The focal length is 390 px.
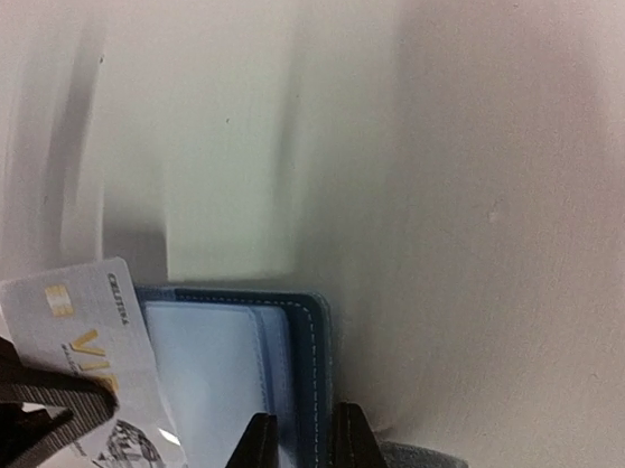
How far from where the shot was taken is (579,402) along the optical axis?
0.222ft

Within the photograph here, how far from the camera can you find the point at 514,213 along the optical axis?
7.5cm

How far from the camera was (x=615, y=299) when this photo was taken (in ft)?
0.211

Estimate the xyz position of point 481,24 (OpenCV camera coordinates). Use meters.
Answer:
(0.039, -0.048, 0.074)

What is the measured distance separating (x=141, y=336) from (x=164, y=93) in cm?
8.4

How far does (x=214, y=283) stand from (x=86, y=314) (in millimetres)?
47

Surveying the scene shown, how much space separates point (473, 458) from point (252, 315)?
2.71 inches

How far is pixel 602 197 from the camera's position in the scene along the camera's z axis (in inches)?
2.57

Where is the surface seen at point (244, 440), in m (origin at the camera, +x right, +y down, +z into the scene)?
(-0.014, 0.045, 0.075)

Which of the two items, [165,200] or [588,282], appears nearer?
[588,282]

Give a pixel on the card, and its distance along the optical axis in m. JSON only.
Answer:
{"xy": [89, 349], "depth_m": 0.114}

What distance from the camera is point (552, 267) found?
0.071 metres

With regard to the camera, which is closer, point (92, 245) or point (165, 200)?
point (165, 200)

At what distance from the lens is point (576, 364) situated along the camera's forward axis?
68 mm

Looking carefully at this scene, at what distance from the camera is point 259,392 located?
99mm

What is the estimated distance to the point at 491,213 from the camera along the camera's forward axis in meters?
0.077

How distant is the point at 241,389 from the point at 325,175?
2.51 inches

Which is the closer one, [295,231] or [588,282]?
[588,282]
